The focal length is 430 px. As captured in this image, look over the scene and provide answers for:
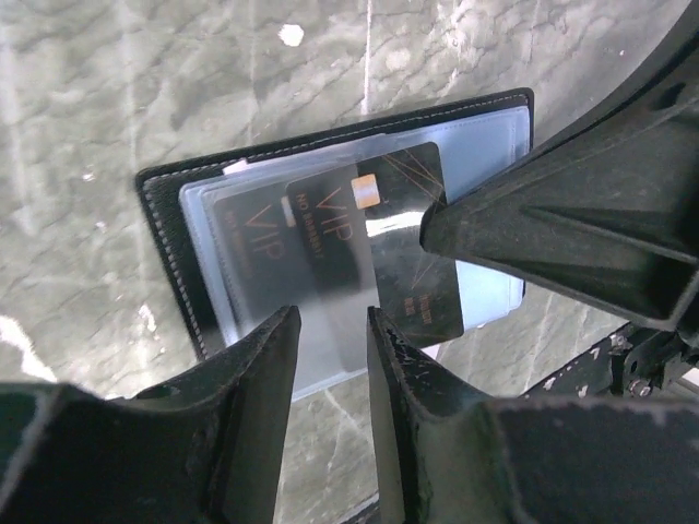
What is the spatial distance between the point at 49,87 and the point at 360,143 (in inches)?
3.66

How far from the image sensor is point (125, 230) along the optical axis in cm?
13.5

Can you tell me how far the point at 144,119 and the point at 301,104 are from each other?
5.0 cm

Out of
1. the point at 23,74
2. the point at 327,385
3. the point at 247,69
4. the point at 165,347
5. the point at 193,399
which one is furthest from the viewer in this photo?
the point at 327,385

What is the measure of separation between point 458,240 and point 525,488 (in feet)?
0.424

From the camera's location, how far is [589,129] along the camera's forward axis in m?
0.128

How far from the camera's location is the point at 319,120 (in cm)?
14.9

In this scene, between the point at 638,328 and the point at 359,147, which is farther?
the point at 638,328

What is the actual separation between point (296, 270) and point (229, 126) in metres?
0.053

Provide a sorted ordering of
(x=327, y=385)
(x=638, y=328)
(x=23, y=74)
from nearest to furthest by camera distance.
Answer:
(x=23, y=74) → (x=327, y=385) → (x=638, y=328)

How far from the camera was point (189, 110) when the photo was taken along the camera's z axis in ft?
0.427

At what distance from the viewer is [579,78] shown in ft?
0.628

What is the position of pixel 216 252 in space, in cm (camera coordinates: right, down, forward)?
(-4.3, -0.4, 14.1)

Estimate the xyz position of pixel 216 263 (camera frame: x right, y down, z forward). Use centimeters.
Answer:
(-4.4, 0.0, 14.2)

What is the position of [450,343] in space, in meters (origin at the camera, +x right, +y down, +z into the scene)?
(0.052, 0.040, 0.218)

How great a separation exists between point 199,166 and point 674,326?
0.504 ft

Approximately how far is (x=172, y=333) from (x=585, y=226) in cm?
14.3

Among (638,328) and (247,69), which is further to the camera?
(638,328)

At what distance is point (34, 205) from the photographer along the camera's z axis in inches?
4.80

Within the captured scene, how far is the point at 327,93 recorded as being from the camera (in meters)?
0.146

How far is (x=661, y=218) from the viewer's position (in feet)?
0.418

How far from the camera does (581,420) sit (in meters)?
0.030

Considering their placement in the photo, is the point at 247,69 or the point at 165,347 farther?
the point at 165,347
